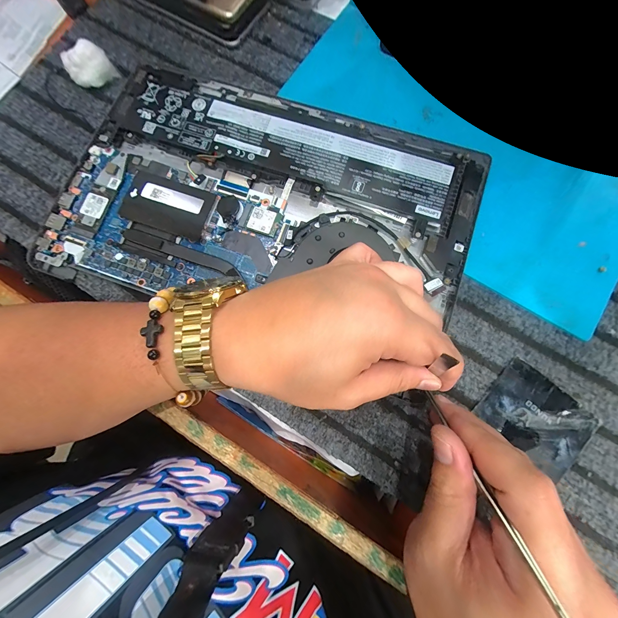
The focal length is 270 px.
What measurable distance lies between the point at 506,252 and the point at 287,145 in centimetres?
21.6

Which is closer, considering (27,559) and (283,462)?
(27,559)

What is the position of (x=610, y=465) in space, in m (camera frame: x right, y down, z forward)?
(0.231, 0.120, 0.205)

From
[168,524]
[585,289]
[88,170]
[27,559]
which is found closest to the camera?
[27,559]

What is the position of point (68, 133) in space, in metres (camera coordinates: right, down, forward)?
(-0.240, -0.175, 0.267)

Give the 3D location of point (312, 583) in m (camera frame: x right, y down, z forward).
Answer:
(0.003, 0.240, 0.234)

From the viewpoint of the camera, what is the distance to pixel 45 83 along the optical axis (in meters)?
0.271

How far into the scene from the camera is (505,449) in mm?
133

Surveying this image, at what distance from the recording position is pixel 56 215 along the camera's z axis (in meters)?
0.239

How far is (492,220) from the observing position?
0.235 m

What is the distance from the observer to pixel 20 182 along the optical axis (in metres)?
0.256

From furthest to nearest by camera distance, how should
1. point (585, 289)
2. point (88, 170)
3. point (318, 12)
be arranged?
point (318, 12) > point (88, 170) > point (585, 289)

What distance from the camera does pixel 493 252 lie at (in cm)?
23.2

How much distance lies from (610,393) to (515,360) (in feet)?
0.252

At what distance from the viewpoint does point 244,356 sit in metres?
0.140

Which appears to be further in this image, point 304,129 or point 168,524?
point 304,129

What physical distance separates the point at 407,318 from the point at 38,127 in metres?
0.391

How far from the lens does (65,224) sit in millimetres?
238

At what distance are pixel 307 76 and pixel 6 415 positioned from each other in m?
0.359

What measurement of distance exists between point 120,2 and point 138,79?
0.372ft

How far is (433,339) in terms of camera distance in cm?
13.7

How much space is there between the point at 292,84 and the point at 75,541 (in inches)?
15.63

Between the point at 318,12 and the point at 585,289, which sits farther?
the point at 318,12
